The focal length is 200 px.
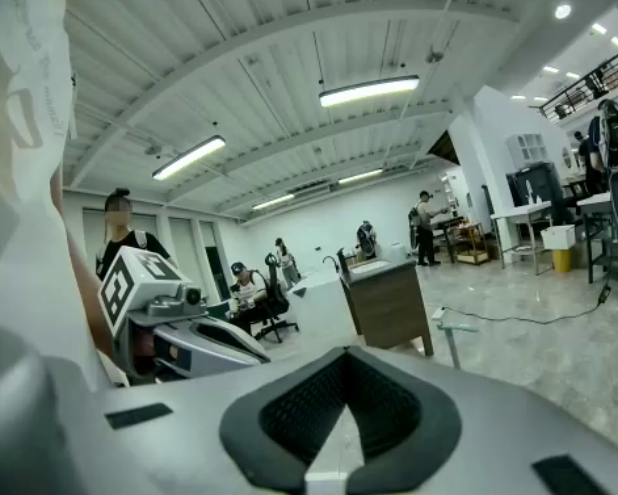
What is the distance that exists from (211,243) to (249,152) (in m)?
2.71

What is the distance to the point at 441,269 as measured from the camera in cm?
297.3

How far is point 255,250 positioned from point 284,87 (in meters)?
3.49

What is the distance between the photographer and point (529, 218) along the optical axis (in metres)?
1.33

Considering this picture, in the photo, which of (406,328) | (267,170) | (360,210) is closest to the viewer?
(406,328)

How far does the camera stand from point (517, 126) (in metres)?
2.27

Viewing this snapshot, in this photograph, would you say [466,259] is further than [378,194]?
No

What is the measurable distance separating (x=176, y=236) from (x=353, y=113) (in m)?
4.06

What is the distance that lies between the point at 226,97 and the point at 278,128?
0.92m

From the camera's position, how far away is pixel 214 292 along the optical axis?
172.76 inches

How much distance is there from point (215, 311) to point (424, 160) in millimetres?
5389

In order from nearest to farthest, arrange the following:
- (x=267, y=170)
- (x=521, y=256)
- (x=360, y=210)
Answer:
(x=521, y=256) < (x=267, y=170) < (x=360, y=210)

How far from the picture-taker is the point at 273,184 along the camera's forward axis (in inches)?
178.44

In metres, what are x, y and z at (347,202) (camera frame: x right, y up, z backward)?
(0.832, 1.003, -4.327)

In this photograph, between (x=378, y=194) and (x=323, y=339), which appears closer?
(x=323, y=339)

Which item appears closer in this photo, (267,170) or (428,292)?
(428,292)

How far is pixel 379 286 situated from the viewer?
1172 millimetres

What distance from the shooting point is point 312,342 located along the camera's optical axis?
2148 mm

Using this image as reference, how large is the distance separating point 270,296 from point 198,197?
294.7cm

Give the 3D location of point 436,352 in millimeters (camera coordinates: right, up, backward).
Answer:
(901, -785, -1159)

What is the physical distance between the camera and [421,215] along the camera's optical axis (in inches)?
130.87

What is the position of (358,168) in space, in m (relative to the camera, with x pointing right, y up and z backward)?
(1.081, 1.792, -4.209)

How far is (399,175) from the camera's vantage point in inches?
160.45
